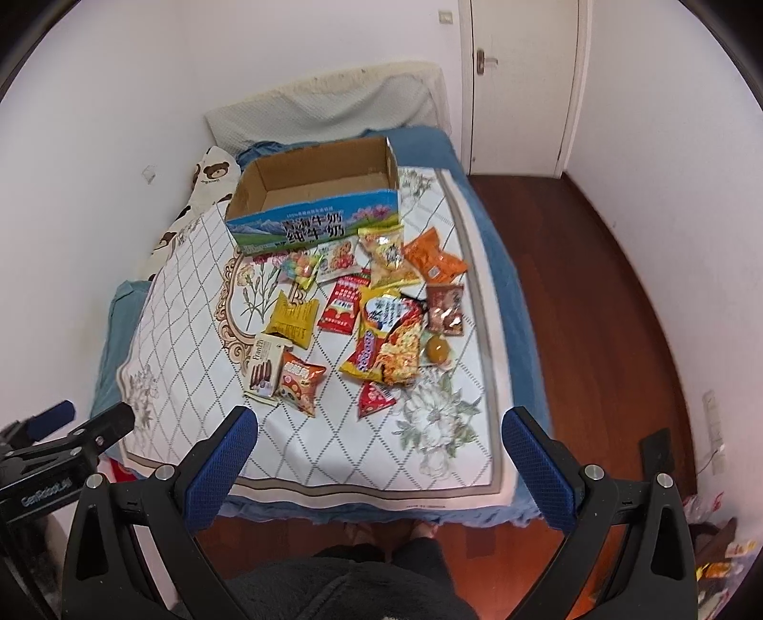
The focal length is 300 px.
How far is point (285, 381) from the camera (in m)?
0.423
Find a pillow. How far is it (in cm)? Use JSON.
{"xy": [329, 105], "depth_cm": 130.5}
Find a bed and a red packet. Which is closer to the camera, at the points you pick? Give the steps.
Bed: pixel (496, 266), depth ≈ 48.2 cm
Red packet: pixel (375, 398), depth ≈ 38.6 cm
Compare the depths: 38.6 < 48.2
Closer to the camera: red packet
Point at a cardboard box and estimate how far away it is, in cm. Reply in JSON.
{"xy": [314, 190], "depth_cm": 63.6}
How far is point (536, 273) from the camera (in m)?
1.353
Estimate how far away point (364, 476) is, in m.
0.392
